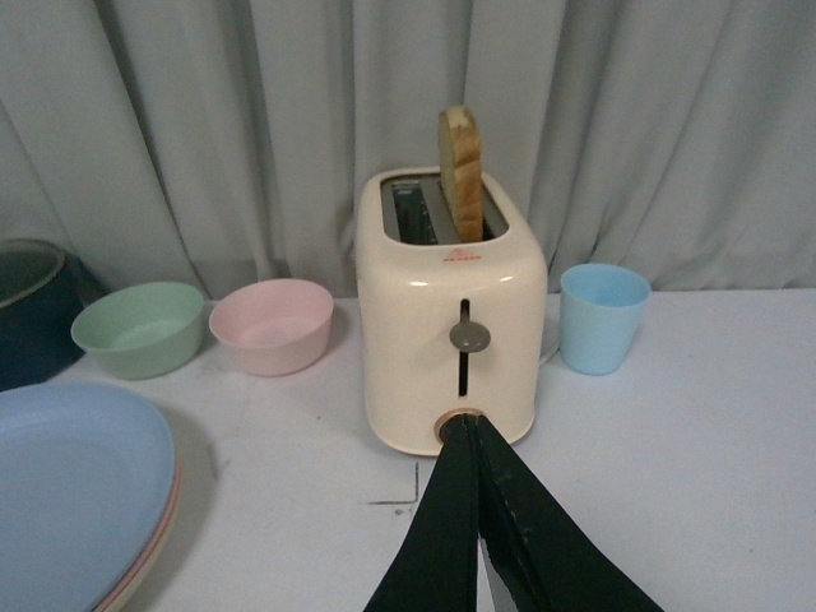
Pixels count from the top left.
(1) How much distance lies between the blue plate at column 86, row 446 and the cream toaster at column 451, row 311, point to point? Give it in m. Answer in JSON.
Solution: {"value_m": 0.311}
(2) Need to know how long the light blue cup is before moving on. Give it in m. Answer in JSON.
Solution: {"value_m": 0.103}
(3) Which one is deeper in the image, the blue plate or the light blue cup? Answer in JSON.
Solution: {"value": "light blue cup"}
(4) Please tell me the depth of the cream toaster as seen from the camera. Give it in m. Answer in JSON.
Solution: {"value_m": 0.309}
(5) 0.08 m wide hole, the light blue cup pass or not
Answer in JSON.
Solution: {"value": true}
